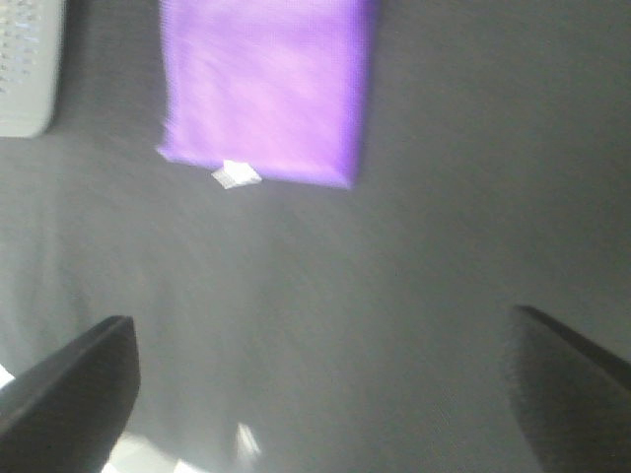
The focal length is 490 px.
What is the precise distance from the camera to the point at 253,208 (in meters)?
0.403

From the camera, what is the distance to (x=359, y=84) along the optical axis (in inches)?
13.84

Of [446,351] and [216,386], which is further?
[216,386]

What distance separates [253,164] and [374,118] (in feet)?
0.352

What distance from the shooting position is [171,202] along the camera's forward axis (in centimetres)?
44.5

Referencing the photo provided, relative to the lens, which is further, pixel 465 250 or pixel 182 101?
pixel 182 101

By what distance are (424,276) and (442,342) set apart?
45 millimetres

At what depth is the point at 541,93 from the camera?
11.82 inches

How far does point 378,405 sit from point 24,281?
0.424 m

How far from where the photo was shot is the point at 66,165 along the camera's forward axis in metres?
0.512

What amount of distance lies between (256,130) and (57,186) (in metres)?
0.258

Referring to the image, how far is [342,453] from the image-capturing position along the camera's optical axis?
1.221 ft

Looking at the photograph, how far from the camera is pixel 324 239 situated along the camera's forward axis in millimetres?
372

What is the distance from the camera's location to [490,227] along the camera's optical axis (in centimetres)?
31.6

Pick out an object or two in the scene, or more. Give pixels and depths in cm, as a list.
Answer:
- towel (261, 89): 39.1 cm

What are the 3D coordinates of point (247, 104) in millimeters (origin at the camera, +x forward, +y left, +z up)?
(398, 55, 93)

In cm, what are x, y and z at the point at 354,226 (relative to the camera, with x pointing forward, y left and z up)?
(36.1, -2.8, -0.5)

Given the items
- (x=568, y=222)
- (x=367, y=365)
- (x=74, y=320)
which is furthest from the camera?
(x=74, y=320)
